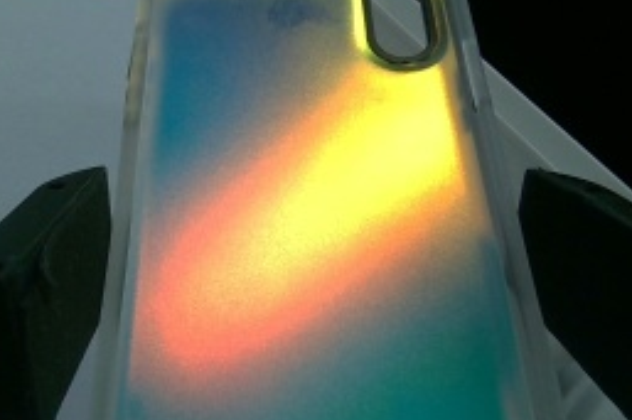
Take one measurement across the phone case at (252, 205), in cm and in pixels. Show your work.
Actual size ≈ 6.2 cm
Edges: (118, 205), (492, 207)
Size in pixels = sqrt((492 - 118)^2 + (207 - 205)^2) = 374 px
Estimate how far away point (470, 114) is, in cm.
9.5
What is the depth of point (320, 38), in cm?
10.4
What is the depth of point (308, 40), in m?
0.10
